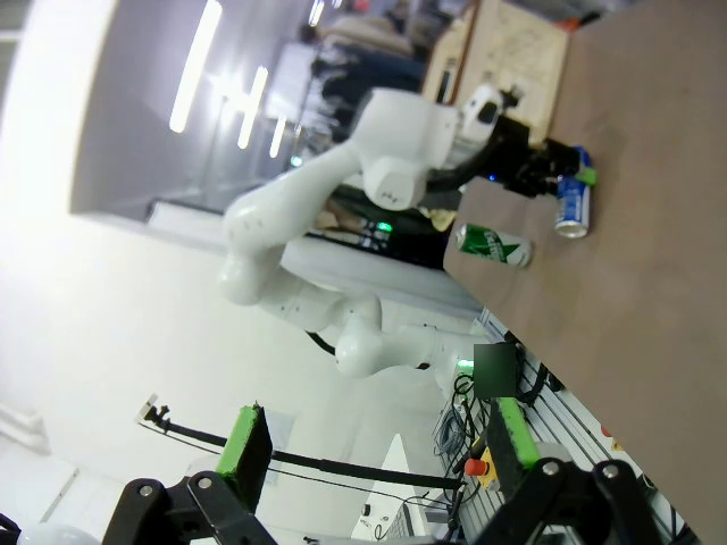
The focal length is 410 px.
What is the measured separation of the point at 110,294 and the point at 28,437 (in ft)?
4.302

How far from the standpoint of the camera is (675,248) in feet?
1.207

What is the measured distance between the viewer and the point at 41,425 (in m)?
1.769

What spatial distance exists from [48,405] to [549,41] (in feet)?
8.568

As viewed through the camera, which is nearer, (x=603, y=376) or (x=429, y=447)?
(x=603, y=376)

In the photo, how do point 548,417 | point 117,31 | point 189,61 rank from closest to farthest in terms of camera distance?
point 548,417 → point 117,31 → point 189,61

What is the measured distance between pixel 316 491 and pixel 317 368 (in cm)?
74.9

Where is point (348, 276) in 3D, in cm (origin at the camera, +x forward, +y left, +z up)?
(182.3, 6.8, 2.0)

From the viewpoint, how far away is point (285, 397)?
171.5 cm

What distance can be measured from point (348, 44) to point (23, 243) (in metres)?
1.758

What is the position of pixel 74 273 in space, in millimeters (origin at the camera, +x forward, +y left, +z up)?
(1555, 1301, 36)

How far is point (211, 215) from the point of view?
1.657m

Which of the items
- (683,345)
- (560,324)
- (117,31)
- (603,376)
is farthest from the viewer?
(117,31)

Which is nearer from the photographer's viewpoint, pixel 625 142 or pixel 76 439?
pixel 625 142

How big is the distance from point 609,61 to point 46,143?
2060mm

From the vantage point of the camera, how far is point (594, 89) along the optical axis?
0.559m

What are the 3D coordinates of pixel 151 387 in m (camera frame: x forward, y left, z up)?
(1.698, 0.974, -0.490)

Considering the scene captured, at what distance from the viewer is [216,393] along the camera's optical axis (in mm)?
1708

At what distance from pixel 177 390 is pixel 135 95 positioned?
55.98 inches

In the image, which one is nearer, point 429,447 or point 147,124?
point 429,447

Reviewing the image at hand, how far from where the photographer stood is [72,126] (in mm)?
1408

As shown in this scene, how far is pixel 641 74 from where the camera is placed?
1.452 ft

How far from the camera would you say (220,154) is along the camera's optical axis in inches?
74.52
